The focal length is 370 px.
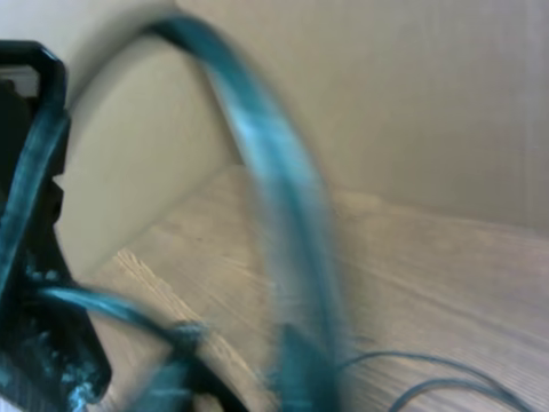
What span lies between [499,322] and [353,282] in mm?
185

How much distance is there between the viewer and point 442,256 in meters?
0.544

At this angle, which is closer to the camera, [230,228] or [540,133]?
[540,133]

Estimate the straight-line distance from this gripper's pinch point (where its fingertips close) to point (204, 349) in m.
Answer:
0.511

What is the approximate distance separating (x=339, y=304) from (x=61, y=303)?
49.4 centimetres

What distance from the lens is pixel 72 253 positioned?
2.852 ft

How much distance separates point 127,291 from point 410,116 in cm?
63.0

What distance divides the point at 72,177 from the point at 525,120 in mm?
854

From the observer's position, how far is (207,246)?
79.0 centimetres

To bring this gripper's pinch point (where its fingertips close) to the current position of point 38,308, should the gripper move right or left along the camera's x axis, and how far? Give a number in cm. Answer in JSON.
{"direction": "left", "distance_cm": 4.5}

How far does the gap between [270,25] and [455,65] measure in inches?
12.41

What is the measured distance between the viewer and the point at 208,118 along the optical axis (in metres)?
1.014

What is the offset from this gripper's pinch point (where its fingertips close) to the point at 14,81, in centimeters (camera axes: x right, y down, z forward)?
(-7.1, -7.3, 1.2)

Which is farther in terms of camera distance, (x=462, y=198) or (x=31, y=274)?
(x=462, y=198)

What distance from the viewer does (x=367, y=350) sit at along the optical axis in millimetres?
467

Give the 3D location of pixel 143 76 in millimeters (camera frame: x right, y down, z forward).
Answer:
(-320, -317, 880)

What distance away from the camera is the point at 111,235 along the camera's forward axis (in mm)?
926

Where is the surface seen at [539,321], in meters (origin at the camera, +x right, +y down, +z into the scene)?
(0.286, 0.125, 0.426)

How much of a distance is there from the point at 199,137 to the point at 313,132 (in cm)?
40.6

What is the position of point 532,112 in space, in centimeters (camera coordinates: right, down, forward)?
(28.5, -10.3, 43.4)

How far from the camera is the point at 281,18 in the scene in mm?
604

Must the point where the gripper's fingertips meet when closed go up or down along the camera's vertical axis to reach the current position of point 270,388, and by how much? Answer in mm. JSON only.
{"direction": "down", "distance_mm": 195}

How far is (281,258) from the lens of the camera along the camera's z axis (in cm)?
66.8

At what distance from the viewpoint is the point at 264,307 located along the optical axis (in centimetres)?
58.7

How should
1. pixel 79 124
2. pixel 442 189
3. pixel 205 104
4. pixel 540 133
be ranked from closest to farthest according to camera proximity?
pixel 540 133, pixel 442 189, pixel 79 124, pixel 205 104

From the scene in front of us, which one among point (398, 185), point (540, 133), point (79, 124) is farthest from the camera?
point (79, 124)
